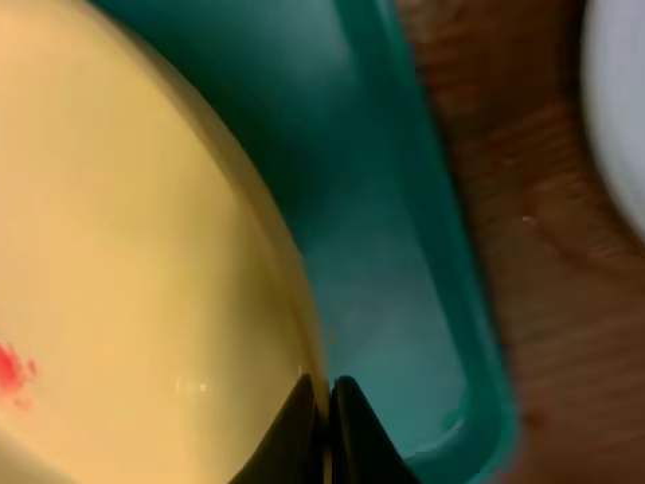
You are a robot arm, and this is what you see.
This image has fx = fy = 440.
How far apart, point to point, are the spot at 298,249 and the spot at 397,297? [centimeters] A rough figure will do.
4 centimeters

Is the spot at 586,184 nearer the camera than the spot at 397,297, or is it the reverse?
the spot at 586,184

does the spot at 308,178 sit further than 10 centimeters away from the lens
Reply YES or NO.
YES

Is the camera more than 40 centimeters away from the spot at 298,249? Reply YES or NO.
NO

Could you estimate how far the spot at 272,160 is from the camera? [centimeters] A rough figure will do.
16 centimeters

Tell me how far into the scene the spot at 518,249 sits, measured from the camera. [centimeters] A rough figure will do.
16 centimeters

Depth reading at the spot at 461,70? [centimeters] A rough figure will do.
14 centimeters

